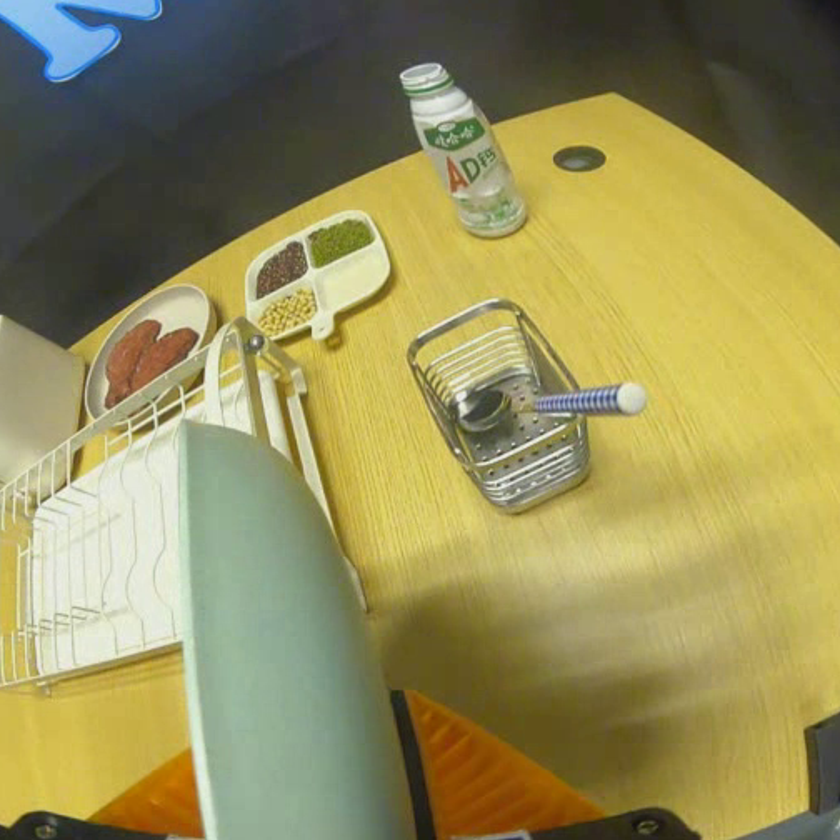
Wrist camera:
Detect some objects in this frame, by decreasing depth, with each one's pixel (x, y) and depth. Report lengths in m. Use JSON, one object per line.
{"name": "white divided plate", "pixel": [174, 307], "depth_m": 0.608}
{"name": "white divided plate", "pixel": [357, 277], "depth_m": 0.477}
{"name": "plastic bottle", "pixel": [457, 139], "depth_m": 0.325}
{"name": "metal wire basket", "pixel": [532, 457], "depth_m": 0.295}

